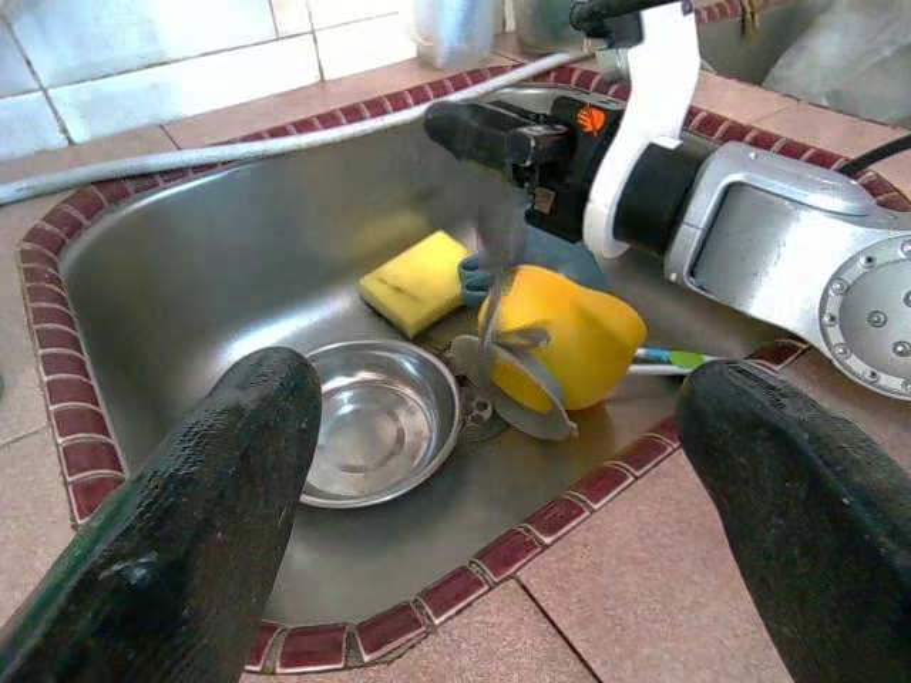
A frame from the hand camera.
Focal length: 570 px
If a robot that mixes up left and right were told to grab the one on the right in this view, which of the yellow cup or the yellow sponge would it grab?
Answer: the yellow sponge
To shrink the gap between the yellow cup and the yellow sponge, which way in the picture should the yellow cup be slid, left or right?
Answer: left
